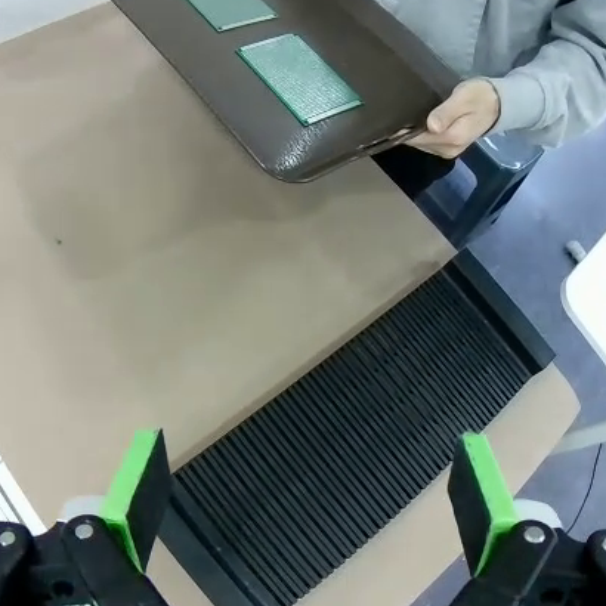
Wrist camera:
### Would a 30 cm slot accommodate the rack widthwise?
yes

